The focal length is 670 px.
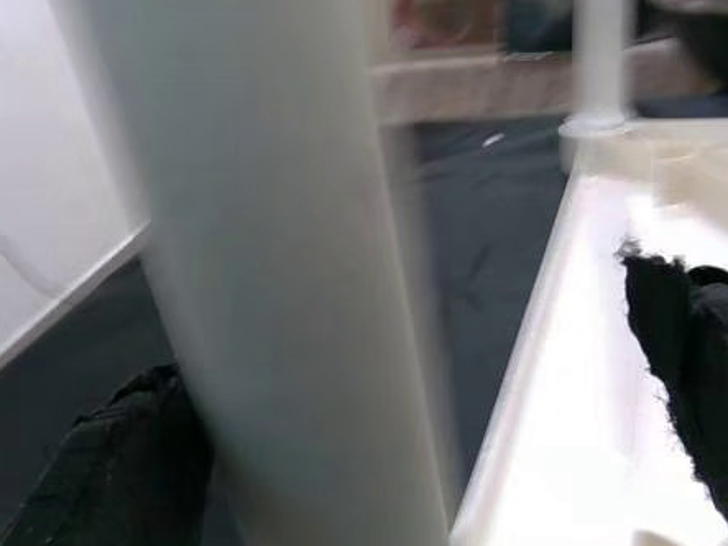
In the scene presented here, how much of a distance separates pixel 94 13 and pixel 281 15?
19 mm

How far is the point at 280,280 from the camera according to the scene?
7.1cm

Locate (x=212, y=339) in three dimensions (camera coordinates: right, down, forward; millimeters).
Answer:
(-18, 8, 77)

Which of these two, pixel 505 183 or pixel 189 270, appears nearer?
pixel 189 270

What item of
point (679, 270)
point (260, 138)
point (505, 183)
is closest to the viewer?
point (260, 138)

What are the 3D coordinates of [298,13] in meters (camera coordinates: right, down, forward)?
(-0.006, -0.025, 0.065)

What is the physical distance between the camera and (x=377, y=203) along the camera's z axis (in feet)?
0.25

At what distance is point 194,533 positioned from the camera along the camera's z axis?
0.08 metres

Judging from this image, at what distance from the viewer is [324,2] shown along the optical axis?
66mm

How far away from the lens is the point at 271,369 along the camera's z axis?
0.07 meters

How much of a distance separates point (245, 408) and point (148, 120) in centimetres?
3.5

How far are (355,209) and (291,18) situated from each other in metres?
0.02

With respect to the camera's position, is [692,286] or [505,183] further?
[505,183]

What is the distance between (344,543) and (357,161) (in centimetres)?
5.0

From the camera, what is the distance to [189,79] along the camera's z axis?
0.07m

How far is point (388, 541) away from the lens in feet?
0.28

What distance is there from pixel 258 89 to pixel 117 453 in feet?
0.13

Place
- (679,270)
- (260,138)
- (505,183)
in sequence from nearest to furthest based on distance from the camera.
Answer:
(260,138) → (679,270) → (505,183)

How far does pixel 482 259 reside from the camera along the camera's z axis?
15.48 inches

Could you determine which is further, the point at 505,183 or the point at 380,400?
the point at 505,183

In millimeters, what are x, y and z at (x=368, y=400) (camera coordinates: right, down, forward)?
(1, 15, 79)

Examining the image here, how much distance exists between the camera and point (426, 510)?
0.09 meters
